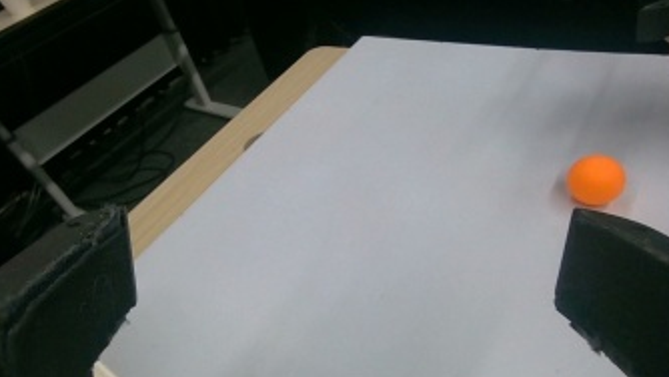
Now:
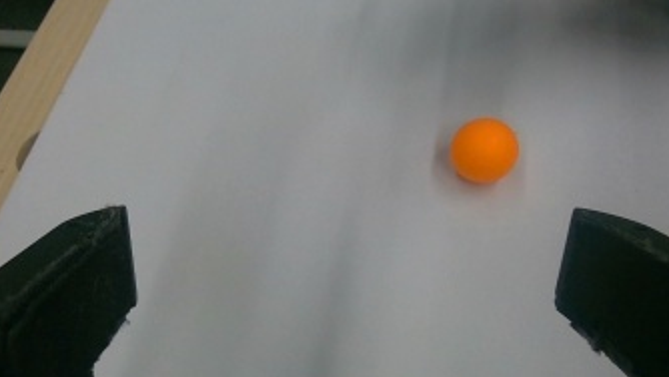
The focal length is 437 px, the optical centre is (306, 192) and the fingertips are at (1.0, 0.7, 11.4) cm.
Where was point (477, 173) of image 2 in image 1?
[588, 195]
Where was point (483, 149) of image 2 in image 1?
[594, 176]
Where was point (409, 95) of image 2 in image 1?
[542, 145]
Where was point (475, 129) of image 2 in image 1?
[590, 162]
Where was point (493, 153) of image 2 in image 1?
[603, 179]
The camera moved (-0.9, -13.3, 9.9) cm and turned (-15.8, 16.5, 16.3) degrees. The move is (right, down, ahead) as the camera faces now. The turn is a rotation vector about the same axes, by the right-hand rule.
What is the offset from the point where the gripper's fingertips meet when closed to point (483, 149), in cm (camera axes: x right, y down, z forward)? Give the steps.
Match in image 1: (594, 176)
Lens distortion: small
With the camera's turn undone = (594, 176) rotated by (15.8, -16.5, -16.3) degrees = (422, 2)
Shift in y = 2 - 149 = -147 px
Pixels from centre = 2 - 192 = -190 px
Depth = (focal length · move down - pixels from centre · move ahead) / shift = (437 · (-13.3) - (-190) · 9.9) / (-147) = (-5812.1 - (-1881)) / (-147) = -3931.1 / (-147) = 26.7 cm
Right of the camera = (x - centre x) · depth / focal length = (483 - 306) · 26.7 / 437 = 10.8 cm
Down from the camera = (y - centre y) · depth / focal length = (149 - 192) · 26.7 / 437 = -2.6 cm
From the fingertips = (right, down, depth) - fingertips = (10.8, -2.6, 26.7) - (1.0, 0.7, 11.4) = (9.8, -3.3, 15.3) cm
Would closing now pinch that exact spot? no
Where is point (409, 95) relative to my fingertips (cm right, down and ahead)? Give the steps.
Match in image 1: (542, 145)
Lens distortion: small
With the camera's turn undone = (542, 145) rotated by (15.8, -16.5, -16.3) degrees = (373, -19)
Shift in y = -19 - 95 = -114 px
Pixels from centre = -19 - 192 = -211 px
Depth = (focal length · move down - pixels from centre · move ahead) / shift = (437 · (-13.3) - (-211) · 9.9) / (-114) = (-5812.1 - (-2088.9)) / (-114) = -3723.2 / (-114) = 32.7 cm
Right of the camera = (x - centre x) · depth / focal length = (409 - 306) · 32.7 / 437 = 7.7 cm
Down from the camera = (y - centre y) · depth / focal length = (95 - 192) · 32.7 / 437 = -7.3 cm
From the fingertips = (right, down, depth) - fingertips = (7.7, -7.3, 32.7) - (1.0, 0.7, 11.4) = (6.7, -8.0, 21.3) cm
Would closing now pinch that exact spot? no
